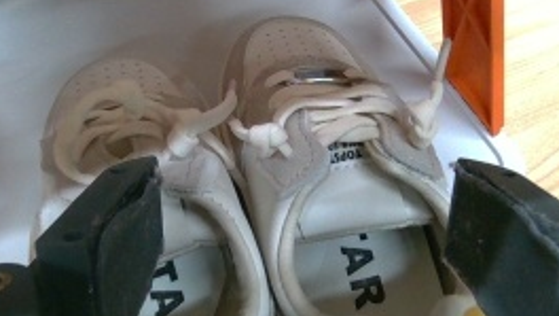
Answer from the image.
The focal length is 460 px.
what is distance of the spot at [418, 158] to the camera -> Close to 5.3 inches.
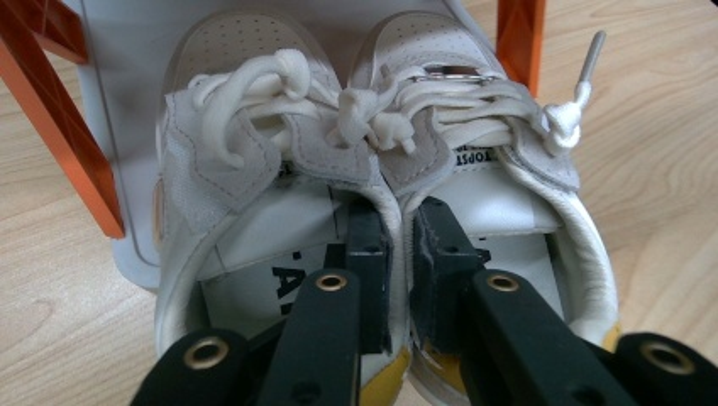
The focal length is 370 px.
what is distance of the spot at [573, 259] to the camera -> Close to 3.7 inches.
